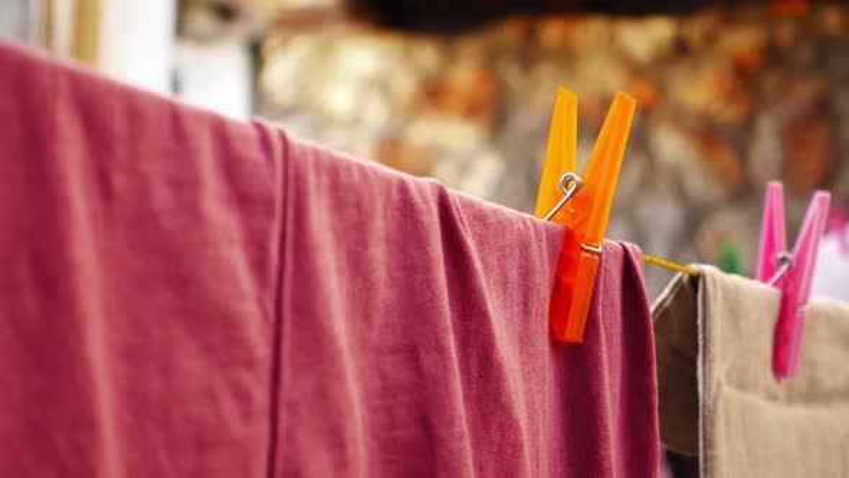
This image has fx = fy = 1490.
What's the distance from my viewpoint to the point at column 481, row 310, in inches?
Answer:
15.7 in.
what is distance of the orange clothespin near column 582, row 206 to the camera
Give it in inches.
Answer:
I'd say 17.6 in.
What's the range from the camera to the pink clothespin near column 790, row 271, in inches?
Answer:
It's about 21.6 in away.
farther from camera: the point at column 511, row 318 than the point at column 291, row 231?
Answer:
yes
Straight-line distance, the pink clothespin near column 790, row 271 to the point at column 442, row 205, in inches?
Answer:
8.0 in
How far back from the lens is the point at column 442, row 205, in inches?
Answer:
15.5 in or so.
